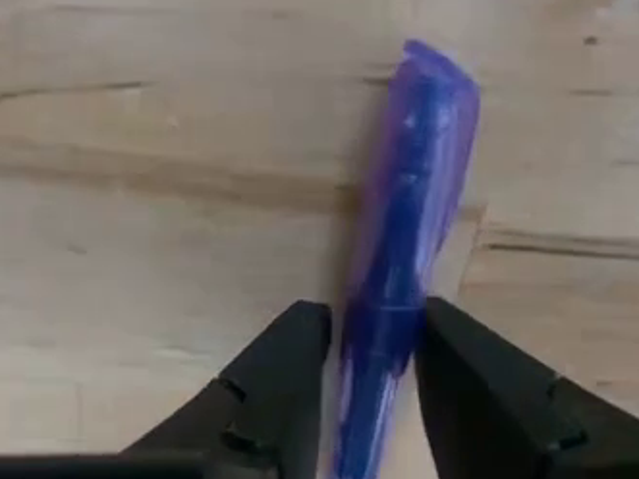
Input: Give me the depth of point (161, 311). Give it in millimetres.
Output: Approximately 95 mm.
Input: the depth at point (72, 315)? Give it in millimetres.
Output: Approximately 93 mm.
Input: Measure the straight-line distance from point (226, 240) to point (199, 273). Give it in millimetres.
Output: Approximately 7 mm.
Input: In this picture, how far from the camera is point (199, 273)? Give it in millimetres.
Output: Approximately 93 mm.
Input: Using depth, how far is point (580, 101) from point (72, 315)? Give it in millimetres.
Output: Approximately 81 mm.
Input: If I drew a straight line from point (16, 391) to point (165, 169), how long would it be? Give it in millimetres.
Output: Approximately 43 mm.
